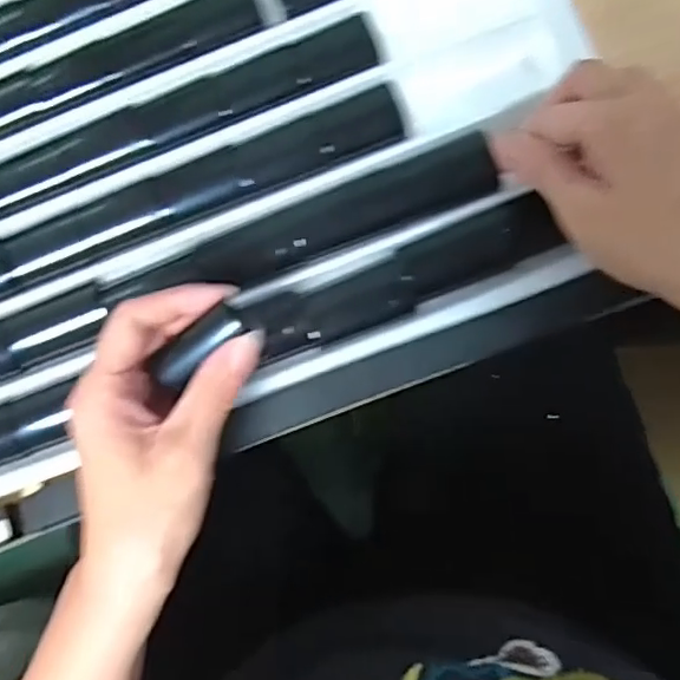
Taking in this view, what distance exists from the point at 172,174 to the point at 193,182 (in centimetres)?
1.3

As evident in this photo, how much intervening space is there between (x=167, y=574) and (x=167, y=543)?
0.052 feet

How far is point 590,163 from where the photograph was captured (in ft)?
1.064

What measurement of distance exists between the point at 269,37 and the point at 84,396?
0.236 metres

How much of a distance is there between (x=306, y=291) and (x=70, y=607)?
19.7cm

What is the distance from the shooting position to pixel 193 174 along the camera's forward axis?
0.379 metres

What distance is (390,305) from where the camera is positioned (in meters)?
0.377

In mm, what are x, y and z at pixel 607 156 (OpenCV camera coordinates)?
(113, -80, 316)

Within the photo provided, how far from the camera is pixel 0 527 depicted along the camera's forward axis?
0.362 m

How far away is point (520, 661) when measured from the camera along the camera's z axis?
320 mm

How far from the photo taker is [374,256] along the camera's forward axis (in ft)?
1.242

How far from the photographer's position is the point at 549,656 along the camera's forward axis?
1.051ft

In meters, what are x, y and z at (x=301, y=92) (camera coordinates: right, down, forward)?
(-0.024, -0.137, 0.378)

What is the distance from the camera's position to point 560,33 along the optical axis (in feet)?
1.285

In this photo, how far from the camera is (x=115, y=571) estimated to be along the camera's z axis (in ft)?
0.926

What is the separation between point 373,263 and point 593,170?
4.51 inches

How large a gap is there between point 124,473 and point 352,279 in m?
0.165

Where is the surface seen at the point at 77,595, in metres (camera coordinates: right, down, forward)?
(-0.117, 0.112, 0.289)
